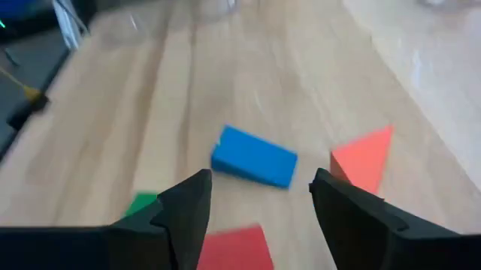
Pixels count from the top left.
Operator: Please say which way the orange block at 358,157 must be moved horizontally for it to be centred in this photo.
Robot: left
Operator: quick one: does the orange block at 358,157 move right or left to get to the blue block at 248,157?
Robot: left
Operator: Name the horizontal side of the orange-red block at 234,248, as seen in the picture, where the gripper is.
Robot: right
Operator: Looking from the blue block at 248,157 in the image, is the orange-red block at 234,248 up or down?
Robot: down
